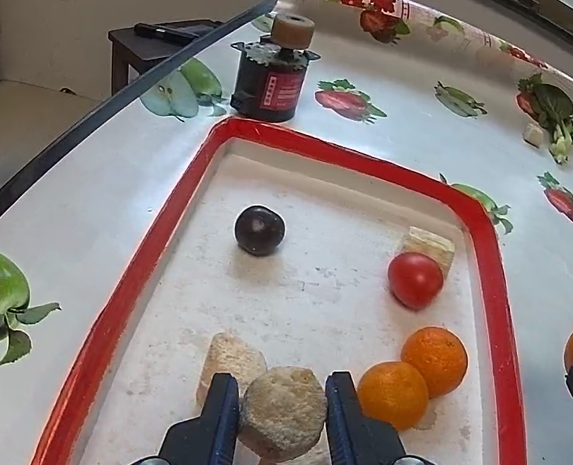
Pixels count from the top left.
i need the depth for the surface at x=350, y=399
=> Approximately 104 millimetres.
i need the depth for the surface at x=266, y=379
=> Approximately 114 millimetres.
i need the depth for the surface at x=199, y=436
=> Approximately 87 millimetres.
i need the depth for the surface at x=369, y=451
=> Approximately 82 millimetres.
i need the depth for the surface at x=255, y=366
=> Approximately 173 millimetres.
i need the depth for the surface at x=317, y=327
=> Approximately 228 millimetres.
